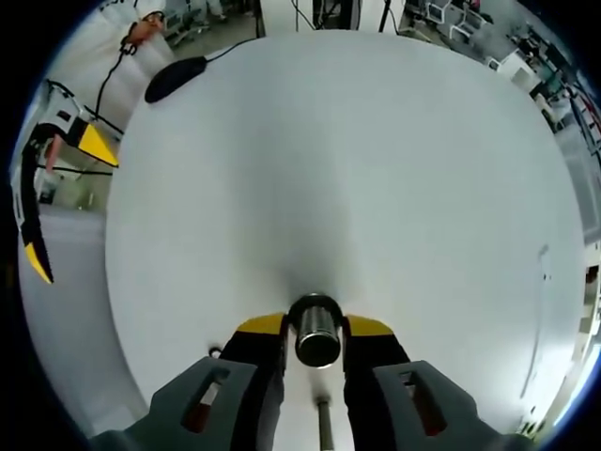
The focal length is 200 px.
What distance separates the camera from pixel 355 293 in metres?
0.138

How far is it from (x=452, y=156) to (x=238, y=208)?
0.708 ft

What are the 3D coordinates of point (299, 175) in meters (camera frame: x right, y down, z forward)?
(-0.007, -0.044, 0.156)

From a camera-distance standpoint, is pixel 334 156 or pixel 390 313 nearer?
pixel 390 313

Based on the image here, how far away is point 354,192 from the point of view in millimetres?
152

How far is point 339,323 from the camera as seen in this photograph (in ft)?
0.385

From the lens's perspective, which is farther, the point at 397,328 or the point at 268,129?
the point at 268,129

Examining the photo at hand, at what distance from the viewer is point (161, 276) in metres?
0.143

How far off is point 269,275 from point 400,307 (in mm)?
104

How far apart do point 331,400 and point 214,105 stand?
0.315 m

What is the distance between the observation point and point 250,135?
165mm

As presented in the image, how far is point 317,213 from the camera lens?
150 millimetres

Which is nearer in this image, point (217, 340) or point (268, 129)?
point (217, 340)

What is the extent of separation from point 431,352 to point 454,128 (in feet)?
0.791

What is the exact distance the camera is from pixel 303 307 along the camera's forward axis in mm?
127

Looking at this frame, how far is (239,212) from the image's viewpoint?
151 millimetres

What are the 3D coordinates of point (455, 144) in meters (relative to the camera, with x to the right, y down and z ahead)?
(0.166, -0.096, 0.161)
